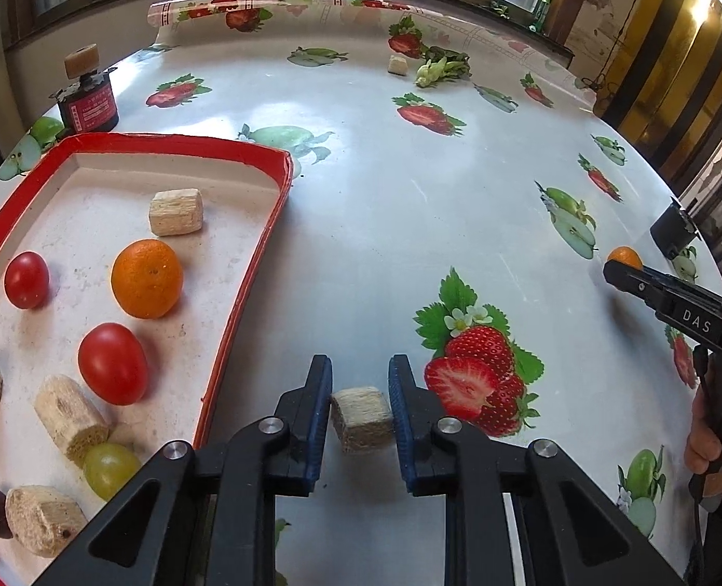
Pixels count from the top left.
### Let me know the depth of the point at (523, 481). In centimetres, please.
6.3

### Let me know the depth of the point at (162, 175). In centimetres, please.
17.6

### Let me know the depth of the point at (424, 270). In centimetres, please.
17.7

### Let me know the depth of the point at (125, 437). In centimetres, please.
9.9

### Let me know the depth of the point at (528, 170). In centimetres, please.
27.2

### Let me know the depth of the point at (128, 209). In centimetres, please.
15.7

